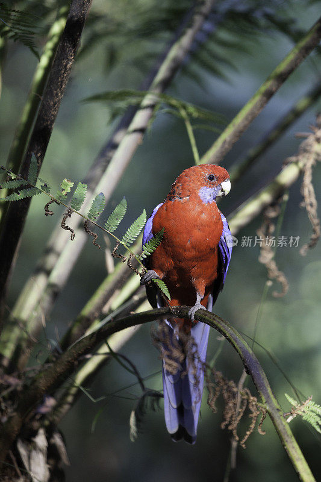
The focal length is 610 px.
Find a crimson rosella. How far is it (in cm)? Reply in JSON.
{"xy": [189, 280], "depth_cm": 80.4}
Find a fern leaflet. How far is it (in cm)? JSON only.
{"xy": [116, 216], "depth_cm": 59.0}
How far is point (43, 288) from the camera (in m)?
0.900
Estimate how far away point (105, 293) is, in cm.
80.3
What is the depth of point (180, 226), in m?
0.739
